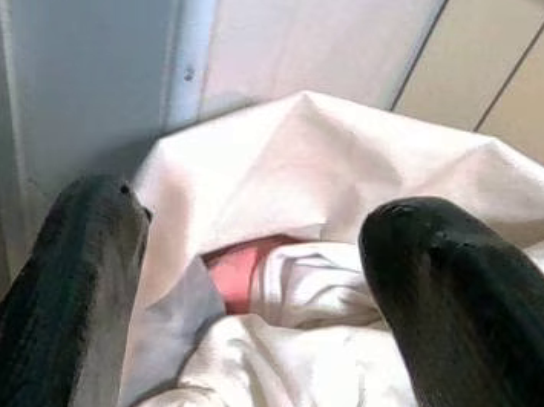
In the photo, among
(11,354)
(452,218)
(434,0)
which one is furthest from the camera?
(434,0)

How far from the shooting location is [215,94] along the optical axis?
23.7cm

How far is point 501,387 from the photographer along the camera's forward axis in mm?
69

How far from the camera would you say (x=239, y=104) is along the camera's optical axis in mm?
255

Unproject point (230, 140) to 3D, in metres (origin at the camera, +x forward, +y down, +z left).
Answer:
(0.236, -0.024, 0.016)

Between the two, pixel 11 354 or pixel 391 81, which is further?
pixel 391 81

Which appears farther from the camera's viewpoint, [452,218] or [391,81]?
[391,81]

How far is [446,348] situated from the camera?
0.268 feet

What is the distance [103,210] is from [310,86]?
22.4cm

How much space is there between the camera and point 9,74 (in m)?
0.30

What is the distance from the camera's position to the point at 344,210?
286mm

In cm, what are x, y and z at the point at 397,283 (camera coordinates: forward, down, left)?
(9.5, 1.2, -1.8)

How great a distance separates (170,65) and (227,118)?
3.0 centimetres

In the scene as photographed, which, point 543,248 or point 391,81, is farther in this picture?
point 391,81

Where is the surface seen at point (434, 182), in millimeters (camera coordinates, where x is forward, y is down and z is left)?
(281, -9, -71)

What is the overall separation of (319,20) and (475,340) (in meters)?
0.21

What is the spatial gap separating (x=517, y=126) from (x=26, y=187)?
1.047 ft

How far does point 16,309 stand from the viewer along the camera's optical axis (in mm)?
65

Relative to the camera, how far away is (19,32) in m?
0.28

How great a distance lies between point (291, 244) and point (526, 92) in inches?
8.63

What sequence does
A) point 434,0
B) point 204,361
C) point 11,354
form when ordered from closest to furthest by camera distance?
point 11,354 → point 204,361 → point 434,0

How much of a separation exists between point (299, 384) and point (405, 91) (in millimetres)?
282

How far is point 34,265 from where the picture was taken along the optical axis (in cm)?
7.2
